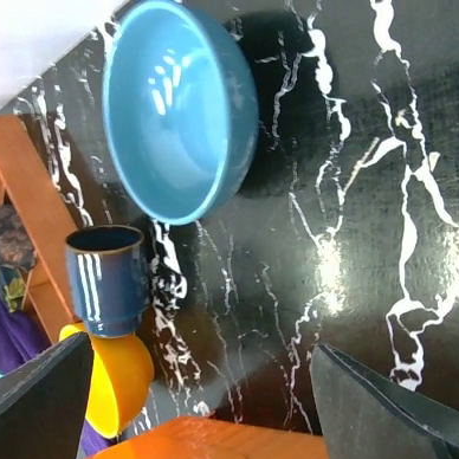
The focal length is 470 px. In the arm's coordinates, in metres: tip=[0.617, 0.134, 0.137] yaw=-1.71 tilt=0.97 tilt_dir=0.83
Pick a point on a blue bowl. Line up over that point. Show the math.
Blue bowl: at (180, 101)
Spot straight below the gripper: (394, 267)
Offset right in the image ≈ -0.141 m
Offset up in the image ≈ 0.075 m
Image right, in the arm's axes = (cos(yaw), sin(yaw)) = (cos(-1.71), sin(-1.71)) = (-0.139, -0.990)
Image up, in the arm's axes = (-sin(yaw), cos(yaw)) = (0.990, -0.139)
Move = offset right * image right + offset up * image up = -0.141 * (-0.139, -0.990) + 0.075 * (0.990, -0.139) = (0.094, 0.129) m
New position = tip + move = (0.617, 0.134) + (0.094, 0.129) = (0.711, 0.263) m
Length of the move = sqrt(0.094^2 + 0.129^2) = 0.160 m
Lined up already (within 0.02 m)? 0.160 >= 0.02, so no
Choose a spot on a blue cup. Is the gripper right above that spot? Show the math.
Blue cup: at (107, 265)
Spot straight below the gripper: (394, 267)
Offset right in the image ≈ -0.201 m
Offset up in the image ≈ -0.040 m
Image right, in the arm's axes = (cos(yaw), sin(yaw)) = (cos(-1.71), sin(-1.71)) = (-0.139, -0.990)
Image up, in the arm's axes = (-sin(yaw), cos(yaw)) = (0.990, -0.139)
Move = offset right * image right + offset up * image up = -0.201 * (-0.139, -0.990) + (-0.040) * (0.990, -0.139) = (-0.012, 0.205) m
New position = tip + move = (0.617, 0.134) + (-0.012, 0.205) = (0.605, 0.339) m
Length of the move = sqrt((-0.012)^2 + 0.205^2) = 0.205 m
Lined up (within 0.02 m)? 0.205 >= 0.02, so no
